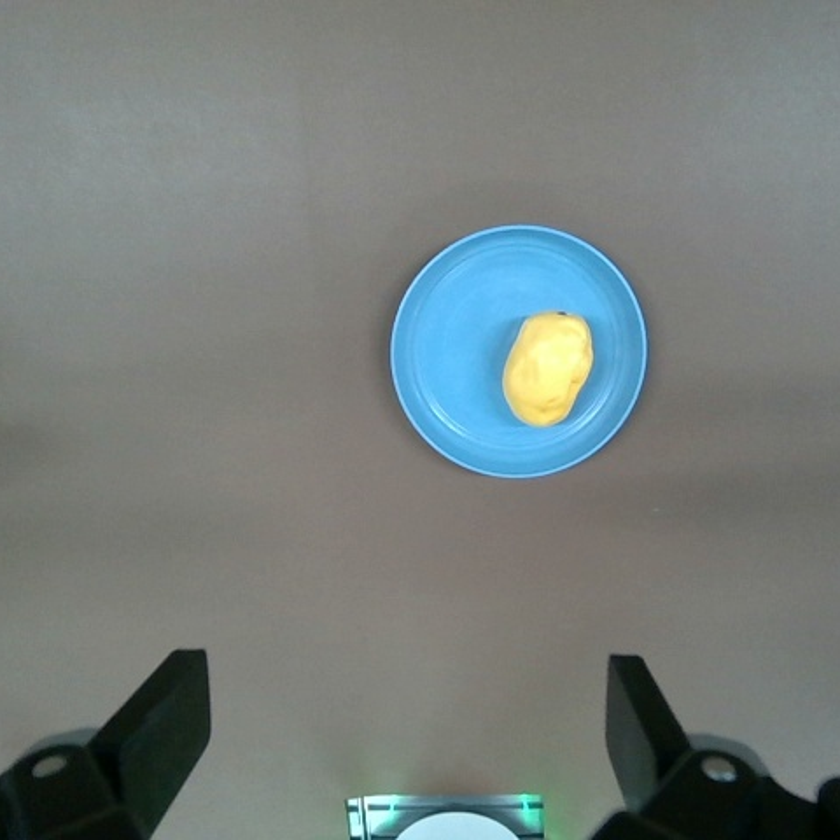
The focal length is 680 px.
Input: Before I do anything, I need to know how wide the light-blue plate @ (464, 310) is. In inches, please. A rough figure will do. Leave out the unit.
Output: 8
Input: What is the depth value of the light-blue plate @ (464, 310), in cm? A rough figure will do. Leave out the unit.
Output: 53
